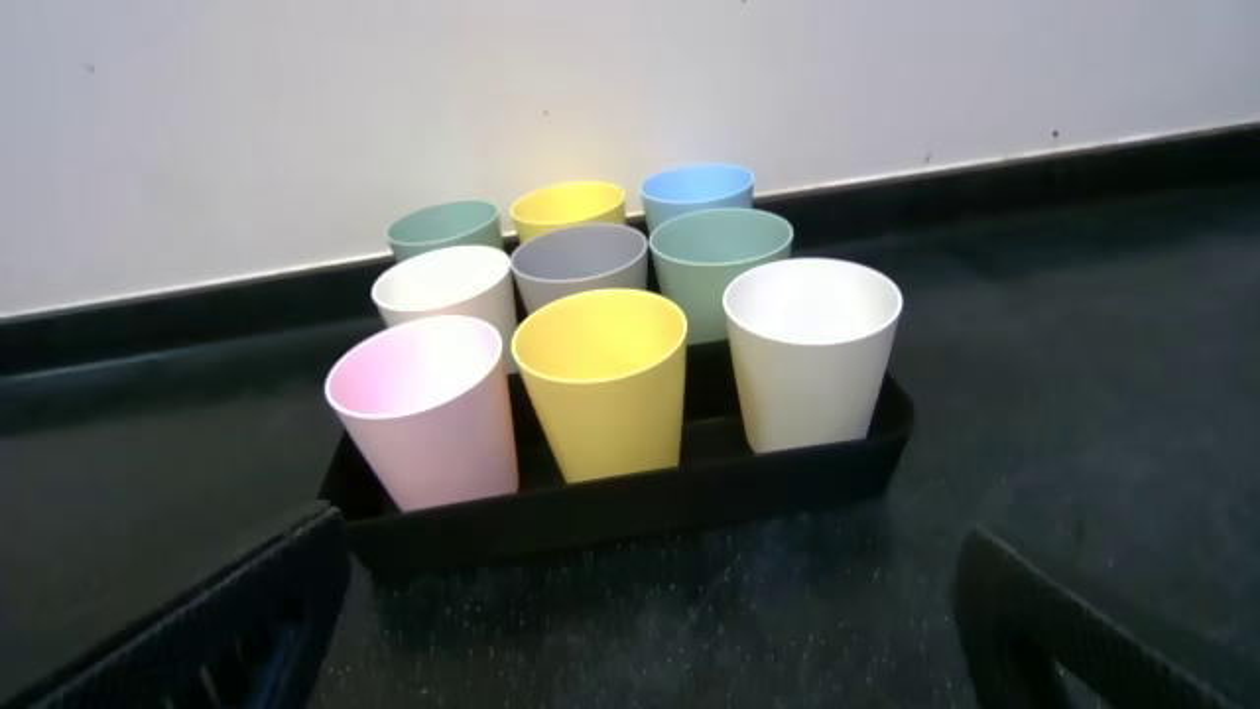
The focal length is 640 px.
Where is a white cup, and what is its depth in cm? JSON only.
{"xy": [812, 306], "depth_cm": 29.9}
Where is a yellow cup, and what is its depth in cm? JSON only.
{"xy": [601, 341], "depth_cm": 30.2}
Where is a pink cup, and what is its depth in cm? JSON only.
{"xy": [418, 383], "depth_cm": 30.0}
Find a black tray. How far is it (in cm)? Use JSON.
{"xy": [729, 485], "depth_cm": 27.3}
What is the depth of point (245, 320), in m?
0.509
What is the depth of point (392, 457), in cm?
25.5
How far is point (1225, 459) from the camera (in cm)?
28.3
